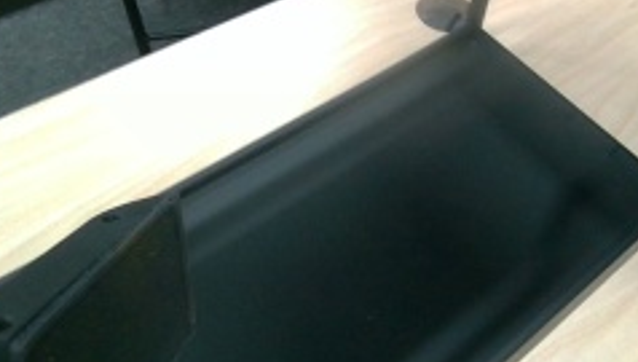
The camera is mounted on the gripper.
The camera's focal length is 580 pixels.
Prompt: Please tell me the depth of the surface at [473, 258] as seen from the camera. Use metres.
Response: Roughly 0.336 metres from the viewpoint.

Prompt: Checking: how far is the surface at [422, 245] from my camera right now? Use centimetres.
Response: The camera is 34.2 centimetres from the surface at [422, 245].

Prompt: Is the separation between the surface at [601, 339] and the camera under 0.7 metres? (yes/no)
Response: Yes

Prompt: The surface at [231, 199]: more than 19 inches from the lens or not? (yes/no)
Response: No

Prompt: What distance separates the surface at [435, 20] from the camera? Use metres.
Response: Estimated at 0.467 metres.

